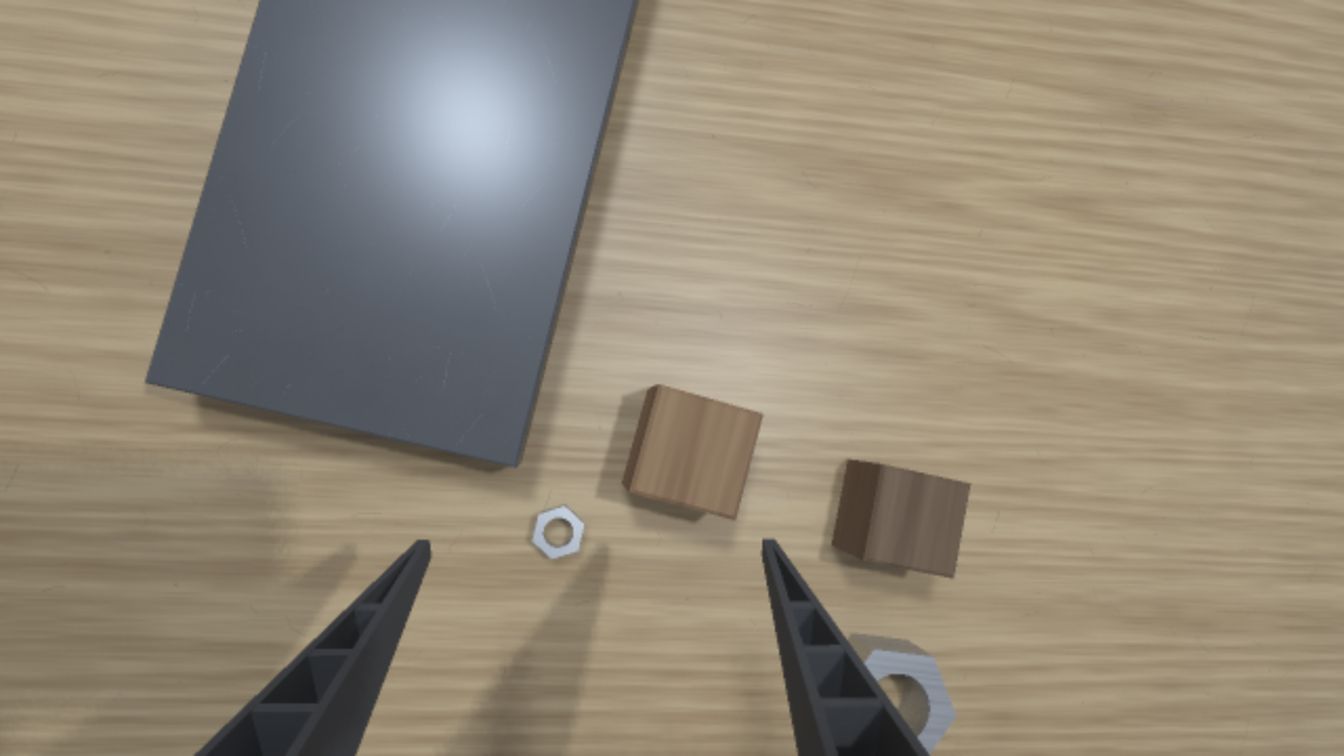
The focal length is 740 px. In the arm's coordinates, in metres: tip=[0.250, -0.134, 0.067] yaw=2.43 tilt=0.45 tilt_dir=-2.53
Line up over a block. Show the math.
Block: at (691, 452)
Going straight down, the gripper lands at: (585, 496)
Gap right in the image ≈ 0.032 m
Gap up in the image ≈ 0.017 m
Image right, in the arm's axes = (cos(yaw), sin(yaw)) = (cos(2.43), sin(2.43)) = (-0.757, 0.653)
Image up, in the arm's axes = (-sin(yaw), cos(yaw)) = (-0.653, -0.757)
Move = gap right × image right + gap up × image up = 0.032 × (-0.757, 0.653) + 0.017 × (-0.653, -0.757) = (-0.035, 0.008) m
Goal = tip + move = (0.250, -0.134) + (-0.035, 0.008) = (0.215, -0.126) m
Distance to move = √((-0.035)² + 0.008²) = 0.036 m
Lined up before the move (within 0.02 m)? 0.036 ≥ 0.02, so no
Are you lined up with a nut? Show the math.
Nut: at (547, 542)
Going straight down, the gripper lands at: (585, 496)
Gap right in the image ≈ -0.014 m
Gap up in the image ≈ -0.015 m
Image right, in the arm's axes = (cos(yaw), sin(yaw)) = (cos(2.43), sin(2.43)) = (-0.757, 0.653)
Image up, in the arm's axes = (-sin(yaw), cos(yaw)) = (-0.653, -0.757)
Move = gap right × image right + gap up × image up = -0.014 × (-0.757, 0.653) + (-0.015) × (-0.653, -0.757) = (0.020, 0.002) m
Goal = tip + move = (0.250, -0.134) + (0.020, 0.002) = (0.270, -0.132) m
Distance to move = √(0.020² + 0.002²) = 0.02010 m
Lined up (within 0.02 m)? 0.02010 ≥ 0.02, so no
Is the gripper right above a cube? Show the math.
Cube: at (901, 517)
Going straight down, the gripper lands at: (585, 496)
Gap right in the image ≈ 0.105 m
Gap up in the image ≈ -0.005 m
Image right, in the arm's axes = (cos(yaw), sin(yaw)) = (cos(2.43), sin(2.43)) = (-0.757, 0.653)
Image up, in the arm's axes = (-sin(yaw), cos(yaw)) = (-0.653, -0.757)
Move = gap right × image right + gap up × image up = 0.105 × (-0.757, 0.653) + (-0.005) × (-0.653, -0.757) = (-0.076, 0.072) m
Goal = tip + move = (0.250, -0.134) + (-0.076, 0.072) = (0.174, -0.062) m
Distance to move = √((-0.076)² + 0.072²) = 0.105 m
Lined up (within 0.02 m)? 0.105 ≥ 0.02, so no
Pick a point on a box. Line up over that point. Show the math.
Box: at (395, 215)
Going straight down, the gripper lands at: (585, 496)
Gap right in the image ≈ -0.061 m
Gap up in the image ≈ 0.092 m
Image right, in the arm's axes = (cos(yaw), sin(yaw)) = (cos(2.43), sin(2.43)) = (-0.757, 0.653)
Image up, in the arm's axes = (-sin(yaw), cos(yaw)) = (-0.653, -0.757)
Move = gap right × image right + gap up × image up = -0.061 × (-0.757, 0.653) + 0.092 × (-0.653, -0.757) = (-0.014, -0.109) m
Goal = tip + move = (0.250, -0.134) + (-0.014, -0.109) = (0.236, -0.243) m
Distance to move = √((-0.014)² + (-0.109)²) = 0.110 m
Lined up before the move (within 0.02 m)? 0.110 ≥ 0.02, so no
